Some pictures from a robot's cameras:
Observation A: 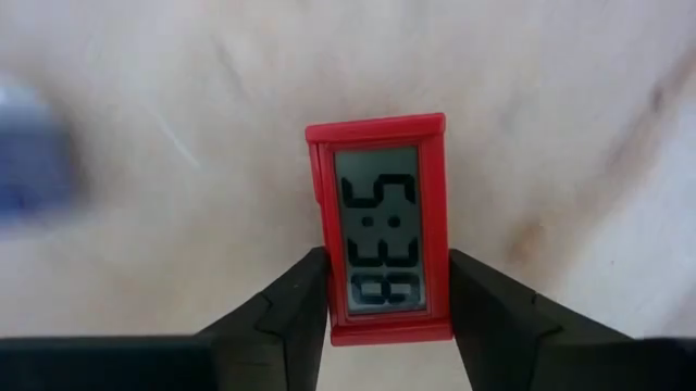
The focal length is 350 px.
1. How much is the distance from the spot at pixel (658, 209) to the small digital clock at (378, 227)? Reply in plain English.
Just about 9.0 centimeters.
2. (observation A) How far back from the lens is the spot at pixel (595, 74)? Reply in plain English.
Around 10.3 centimeters.
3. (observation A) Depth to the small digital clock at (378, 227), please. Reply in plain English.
9.1 centimeters.
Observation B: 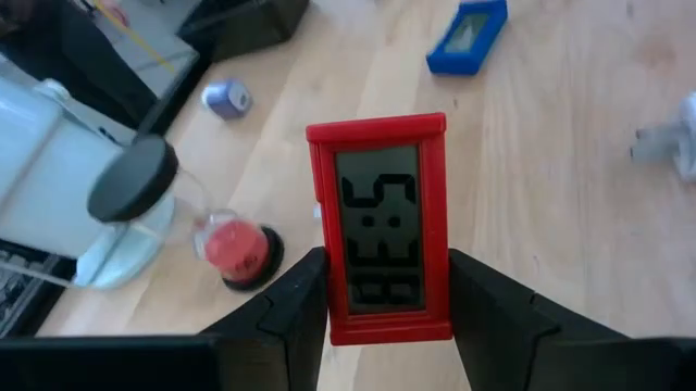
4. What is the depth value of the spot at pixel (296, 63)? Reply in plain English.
Somewhere near 35.6 centimeters.
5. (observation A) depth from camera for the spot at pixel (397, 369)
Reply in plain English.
The depth is 12.0 centimeters.
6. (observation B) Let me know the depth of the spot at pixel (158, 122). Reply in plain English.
About 39.6 centimeters from the camera.
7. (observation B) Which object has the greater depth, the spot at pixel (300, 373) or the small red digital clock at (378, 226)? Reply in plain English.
I think the small red digital clock at (378, 226).
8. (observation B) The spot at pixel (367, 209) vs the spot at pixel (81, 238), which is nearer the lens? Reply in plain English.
Closer: the spot at pixel (367, 209)
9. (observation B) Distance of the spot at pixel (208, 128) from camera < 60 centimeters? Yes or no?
yes
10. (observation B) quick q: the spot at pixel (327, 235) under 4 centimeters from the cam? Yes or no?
no
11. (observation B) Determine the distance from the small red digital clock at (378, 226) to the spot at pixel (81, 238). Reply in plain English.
The distance is about 25.1 centimeters.
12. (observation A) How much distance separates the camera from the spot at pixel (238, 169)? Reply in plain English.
Approximately 11.0 centimeters.
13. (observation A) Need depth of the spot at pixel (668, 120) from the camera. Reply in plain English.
That's 10.4 centimeters.
